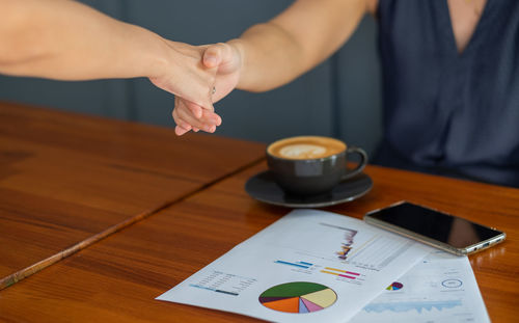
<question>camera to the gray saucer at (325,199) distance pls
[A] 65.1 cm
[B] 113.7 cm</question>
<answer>[B]</answer>
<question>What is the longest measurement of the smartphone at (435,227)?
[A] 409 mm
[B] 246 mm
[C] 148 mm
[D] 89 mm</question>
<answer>[C]</answer>
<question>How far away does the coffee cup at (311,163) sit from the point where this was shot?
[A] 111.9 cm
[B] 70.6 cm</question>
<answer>[A]</answer>
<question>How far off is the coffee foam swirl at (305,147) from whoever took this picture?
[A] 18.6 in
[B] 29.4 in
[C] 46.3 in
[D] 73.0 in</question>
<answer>[C]</answer>
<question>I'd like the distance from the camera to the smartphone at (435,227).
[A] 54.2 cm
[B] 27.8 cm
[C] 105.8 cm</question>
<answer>[C]</answer>
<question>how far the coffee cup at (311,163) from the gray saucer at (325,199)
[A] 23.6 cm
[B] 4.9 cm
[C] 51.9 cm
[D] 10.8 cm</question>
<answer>[B]</answer>
